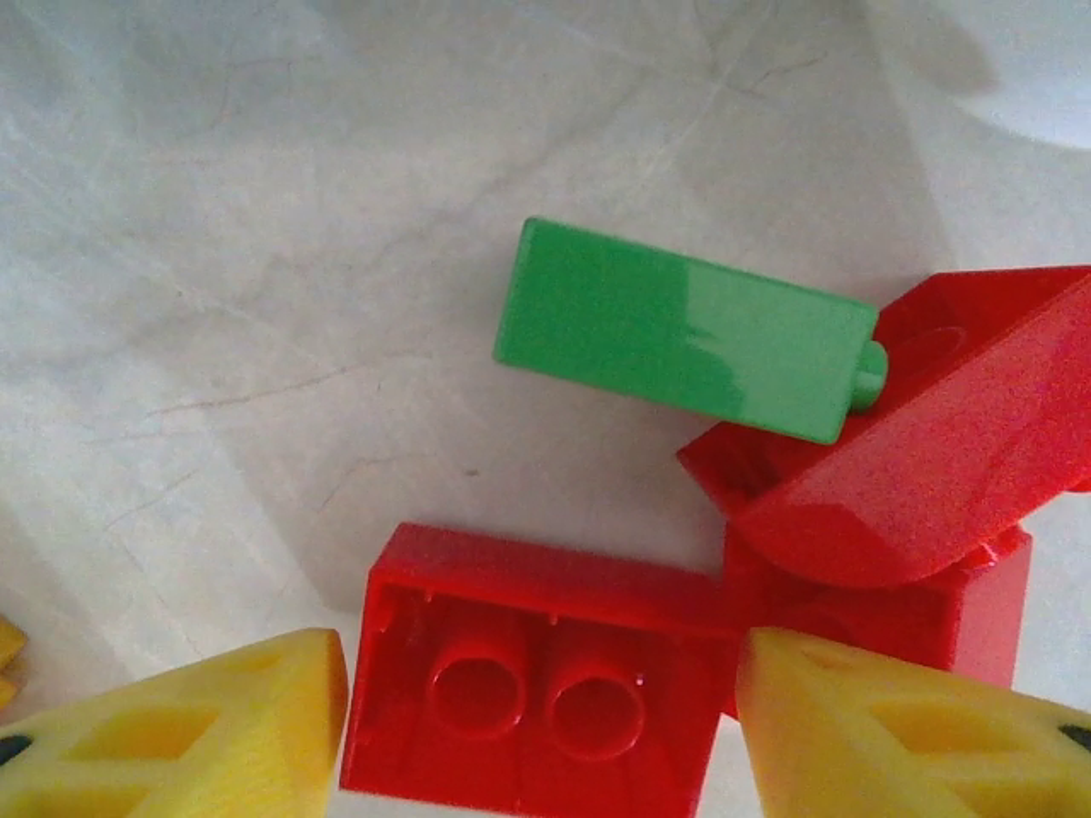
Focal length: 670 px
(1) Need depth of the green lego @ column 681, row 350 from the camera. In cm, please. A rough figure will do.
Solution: 7 cm
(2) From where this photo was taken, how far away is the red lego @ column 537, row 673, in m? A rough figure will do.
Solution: 0.09 m
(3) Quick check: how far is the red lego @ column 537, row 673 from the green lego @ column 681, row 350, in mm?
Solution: 49 mm
